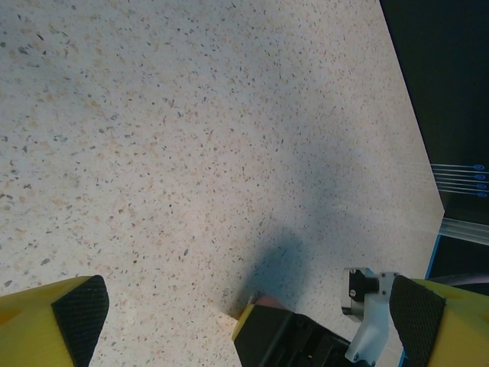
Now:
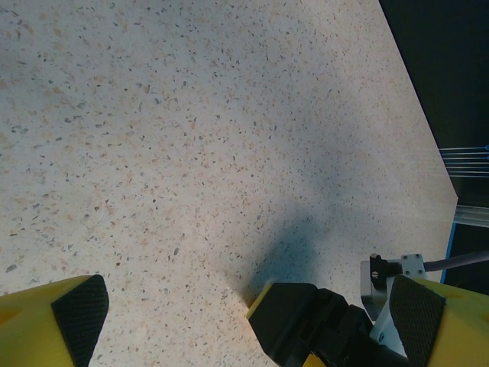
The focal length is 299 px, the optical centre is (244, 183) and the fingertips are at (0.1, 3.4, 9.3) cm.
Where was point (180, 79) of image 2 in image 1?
[201, 94]
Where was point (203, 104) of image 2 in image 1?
[220, 118]
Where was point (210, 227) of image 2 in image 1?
[217, 231]
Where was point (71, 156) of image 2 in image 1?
[102, 163]
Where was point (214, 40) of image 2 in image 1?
[234, 59]
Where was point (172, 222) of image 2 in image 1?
[184, 226]
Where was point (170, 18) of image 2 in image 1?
[196, 38]
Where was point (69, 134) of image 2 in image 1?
[102, 143]
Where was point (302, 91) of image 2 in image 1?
[309, 107]
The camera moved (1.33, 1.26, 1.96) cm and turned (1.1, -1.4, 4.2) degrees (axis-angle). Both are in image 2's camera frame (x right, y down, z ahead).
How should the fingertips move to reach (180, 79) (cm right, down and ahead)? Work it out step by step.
Match in image 1: (201, 94)
Lens distortion: small
With the camera's turn undone = (201, 94) rotated by (-1.1, 1.4, -4.2) degrees = (203, 104)
Disparity in y = 104 - 79 = 25 px
Pixels from centre = 104 - 183 = -79 px
Depth = (focal length · move down - pixels from centre · move ahead) / disparity = (299 · 1.26 - (-79) · 1.96) / 25 = (376.74 - (-154.84)) / 25 = 531.58 / 25 = 21.3 cm
Right of the camera = (x - centre x) · depth / focal length = (180 - 244) · 21.3 / 299 = -4.6 cm
Down from the camera = (y - centre y) · depth / focal length = (79 - 183) · 21.3 / 299 = -7.4 cm
Offset = (right, down, depth) - fingertips = (-4.6, -7.4, 21.3) - (0.1, 3.4, 9.3) = (-4.7, -10.8, 12.0) cm
If I closed now, would that point be between the fingertips? no
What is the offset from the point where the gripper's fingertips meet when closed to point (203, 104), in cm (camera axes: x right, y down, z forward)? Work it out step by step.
Match in image 1: (220, 118)
Lens distortion: small
With the camera's turn undone = (220, 118) rotated by (-1.1, 1.4, -4.2) degrees = (223, 126)
Disparity in y = 126 - 104 = 22 px
Pixels from centre = 126 - 183 = -57 px
Depth = (focal length · move down - pixels from centre · move ahead) / disparity = (299 · 1.26 - (-57) · 1.96) / 22 = (376.74 - (-111.72)) / 22 = 488.46 / 22 = 22.2 cm
Right of the camera = (x - centre x) · depth / focal length = (203 - 244) · 22.2 / 299 = -3.0 cm
Down from the camera = (y - centre y) · depth / focal length = (104 - 183) · 22.2 / 299 = -5.9 cm
Offset = (right, down, depth) - fingertips = (-3.0, -5.9, 22.2) - (0.1, 3.4, 9.3) = (-3.1, -9.3, 12.9) cm
If I closed now, would that point be between the fingertips? no
